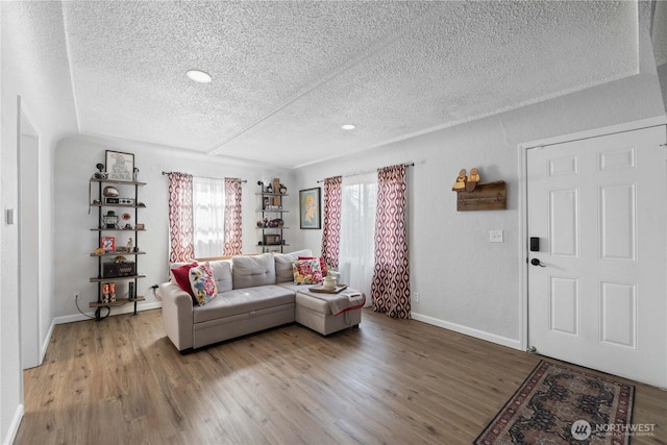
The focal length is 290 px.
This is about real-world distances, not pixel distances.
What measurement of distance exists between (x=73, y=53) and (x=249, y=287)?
2.95 m

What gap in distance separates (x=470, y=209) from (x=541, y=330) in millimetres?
1419

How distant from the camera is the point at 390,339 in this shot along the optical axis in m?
3.36

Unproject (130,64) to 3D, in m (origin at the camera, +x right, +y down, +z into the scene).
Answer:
(-1.47, -1.15, 2.10)

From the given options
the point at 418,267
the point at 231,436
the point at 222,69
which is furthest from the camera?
the point at 418,267

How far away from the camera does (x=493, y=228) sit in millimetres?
3273

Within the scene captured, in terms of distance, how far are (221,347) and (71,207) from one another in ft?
9.70

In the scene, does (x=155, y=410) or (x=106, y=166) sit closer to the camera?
(x=155, y=410)

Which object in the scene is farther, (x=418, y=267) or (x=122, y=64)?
(x=418, y=267)

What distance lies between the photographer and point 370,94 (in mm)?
2631

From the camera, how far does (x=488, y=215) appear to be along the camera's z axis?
3316 mm

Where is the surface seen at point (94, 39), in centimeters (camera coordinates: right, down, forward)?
(-149, -114, 181)

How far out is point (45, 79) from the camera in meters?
2.22

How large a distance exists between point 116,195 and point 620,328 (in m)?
5.92

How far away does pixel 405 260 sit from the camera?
4.08 meters

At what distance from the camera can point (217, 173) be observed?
523 centimetres

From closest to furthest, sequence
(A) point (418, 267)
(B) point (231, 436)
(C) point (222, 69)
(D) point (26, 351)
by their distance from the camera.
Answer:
(B) point (231, 436) → (C) point (222, 69) → (D) point (26, 351) → (A) point (418, 267)

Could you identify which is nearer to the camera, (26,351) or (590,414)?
(590,414)

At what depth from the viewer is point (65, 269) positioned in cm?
392

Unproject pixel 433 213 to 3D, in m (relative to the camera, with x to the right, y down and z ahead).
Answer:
(1.31, -0.12, 3.83)

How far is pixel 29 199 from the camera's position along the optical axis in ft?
9.31

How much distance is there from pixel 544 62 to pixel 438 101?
864mm

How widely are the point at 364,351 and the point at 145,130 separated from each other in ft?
12.0
